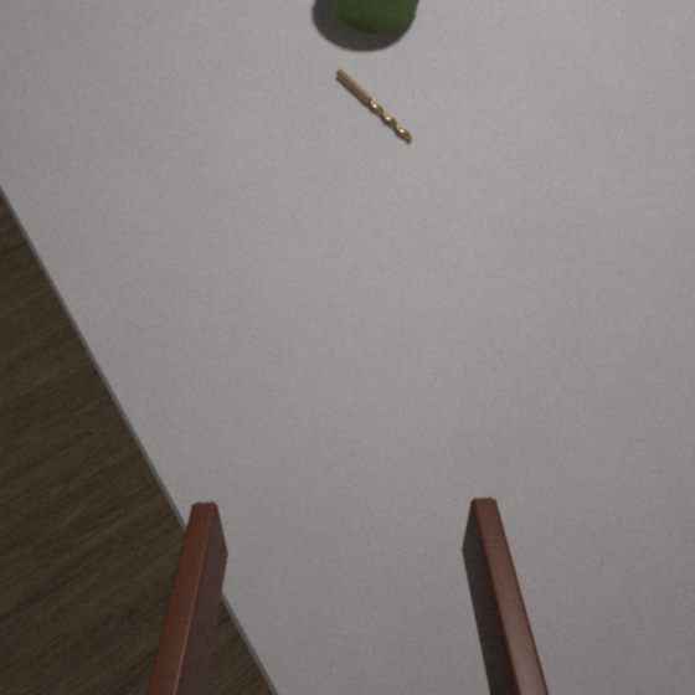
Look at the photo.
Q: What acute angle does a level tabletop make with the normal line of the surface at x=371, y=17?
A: 6 deg
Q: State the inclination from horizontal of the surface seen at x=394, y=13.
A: 85 deg
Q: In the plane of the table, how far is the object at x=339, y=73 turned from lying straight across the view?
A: 49 deg
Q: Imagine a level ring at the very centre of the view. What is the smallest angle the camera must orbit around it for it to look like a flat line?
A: 70 deg
